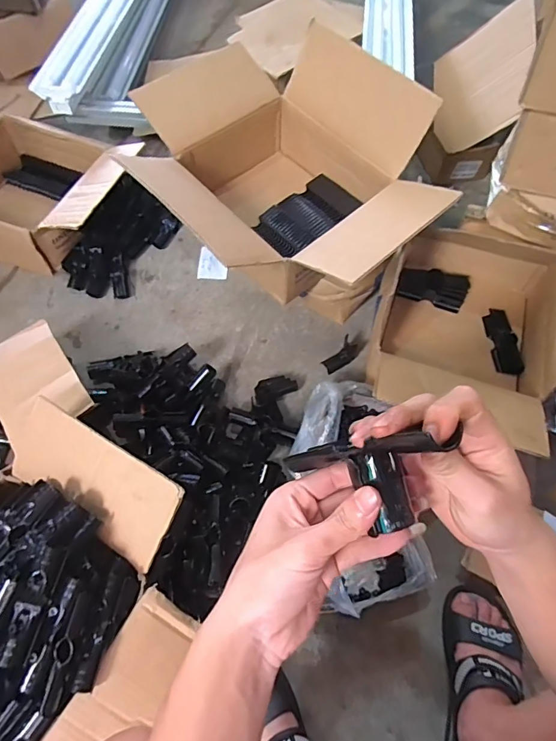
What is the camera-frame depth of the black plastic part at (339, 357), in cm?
91.7
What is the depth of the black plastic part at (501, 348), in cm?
88.9
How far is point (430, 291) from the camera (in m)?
0.930
